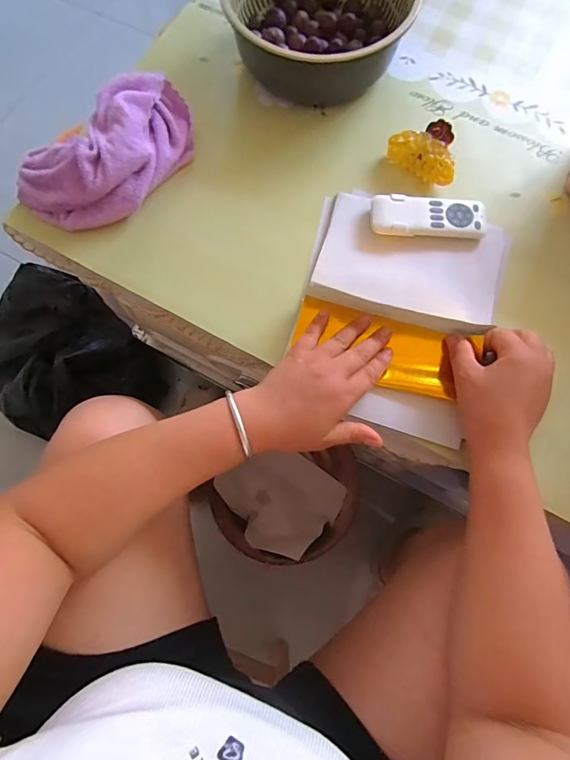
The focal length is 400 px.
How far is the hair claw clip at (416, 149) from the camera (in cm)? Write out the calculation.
Edges: (386, 157), (453, 157)
Physical size across the line of sight: about 7.7 cm
Size in the image = 453 - 386 = 67 px
Depth = focal length * physical size / size in the image = 400 * 7.7 / 67 = 46.0 cm
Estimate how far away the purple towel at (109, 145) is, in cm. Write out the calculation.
Edges: (40, 218), (181, 96)
Physical size across the line of sight: about 20.5 cm
Size in the image = sqrt((181 - 40)^2 + (218 - 96)^2) = 186 px
Depth = focal length * physical size / size in the image = 400 * 20.5 / 186 = 44.1 cm
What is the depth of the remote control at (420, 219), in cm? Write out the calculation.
Edges: (370, 213), (485, 221)
Physical size across the line of sight: about 12.8 cm
Size in the image = sqrt((485 - 370)^2 + (221 - 213)^2) = 115 px
Depth = focal length * physical size / size in the image = 400 * 12.8 / 115 = 44.5 cm
